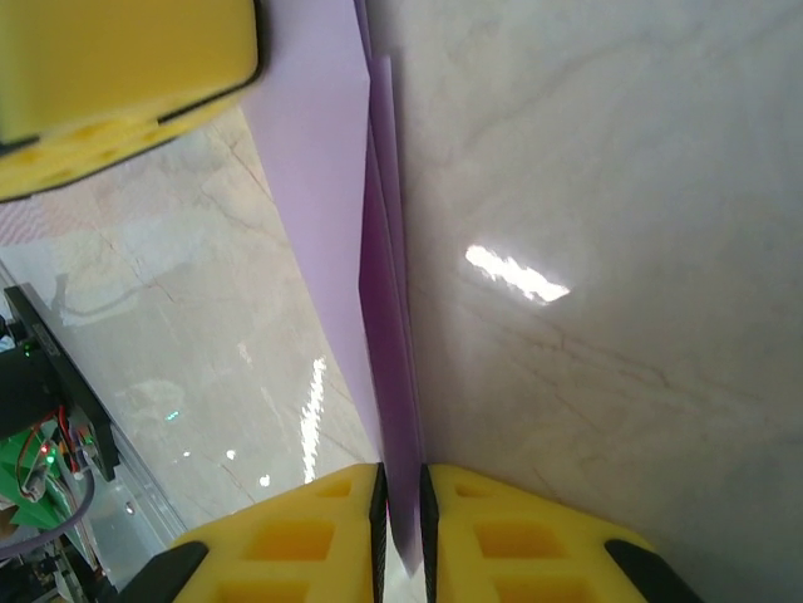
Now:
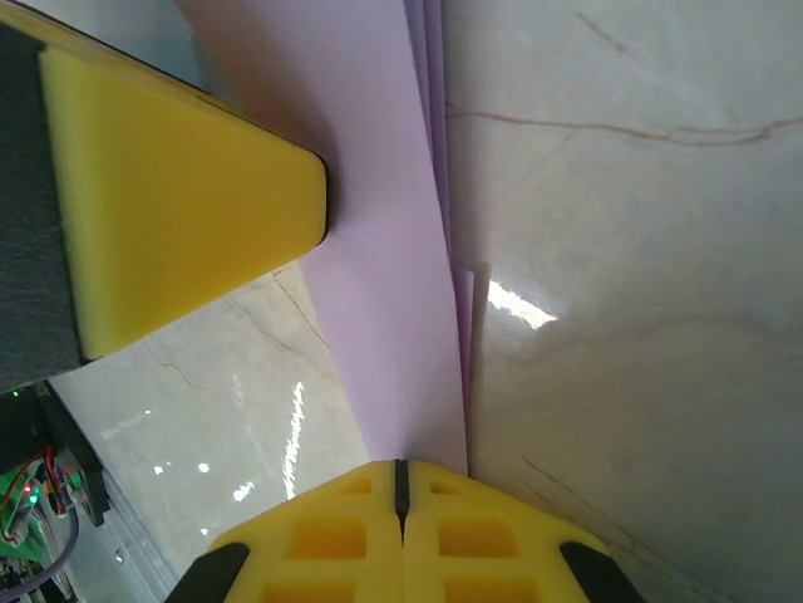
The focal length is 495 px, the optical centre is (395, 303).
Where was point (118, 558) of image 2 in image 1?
[129, 509]
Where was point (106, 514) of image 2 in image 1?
[116, 468]
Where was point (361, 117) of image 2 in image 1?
out of view
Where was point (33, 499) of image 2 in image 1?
[50, 459]
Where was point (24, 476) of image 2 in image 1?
[39, 437]
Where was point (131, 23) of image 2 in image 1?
out of view
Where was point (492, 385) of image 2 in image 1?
[424, 199]
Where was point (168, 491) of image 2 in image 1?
[164, 425]
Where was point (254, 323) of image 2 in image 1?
[218, 208]
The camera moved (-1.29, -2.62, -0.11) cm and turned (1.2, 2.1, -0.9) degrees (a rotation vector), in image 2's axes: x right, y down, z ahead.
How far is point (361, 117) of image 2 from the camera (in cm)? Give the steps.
Same point in image 1: out of view, so can't triangulate
Depth ≈ 7.5 cm
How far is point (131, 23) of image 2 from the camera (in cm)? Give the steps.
Same point in image 1: out of view, so can't triangulate
Depth ≈ 11.7 cm
